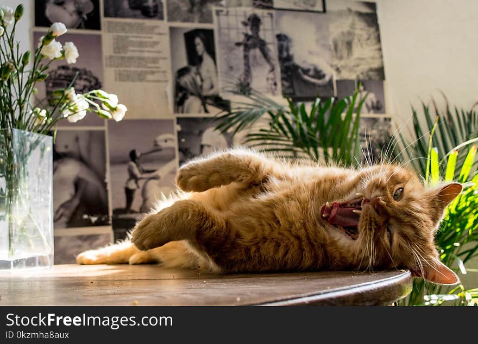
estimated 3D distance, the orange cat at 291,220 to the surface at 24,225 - 41 cm
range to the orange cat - 100 cm
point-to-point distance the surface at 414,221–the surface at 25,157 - 60 cm
